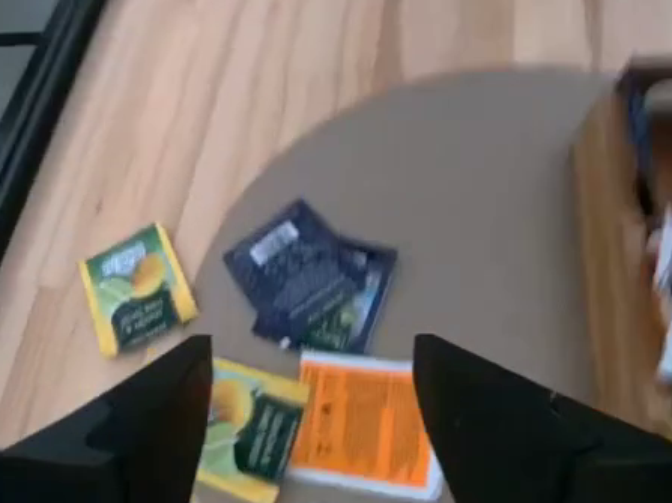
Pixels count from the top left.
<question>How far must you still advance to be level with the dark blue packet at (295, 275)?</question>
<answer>6.9 inches.</answer>
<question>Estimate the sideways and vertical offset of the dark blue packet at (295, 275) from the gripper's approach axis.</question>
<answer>0.1 inches to the right, 1.7 inches down.</answer>
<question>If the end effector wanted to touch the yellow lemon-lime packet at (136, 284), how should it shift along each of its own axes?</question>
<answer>3.8 inches to the left, 2.3 inches down, 7.7 inches forward.</answer>
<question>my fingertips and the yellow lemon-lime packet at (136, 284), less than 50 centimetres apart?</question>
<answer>Yes.</answer>
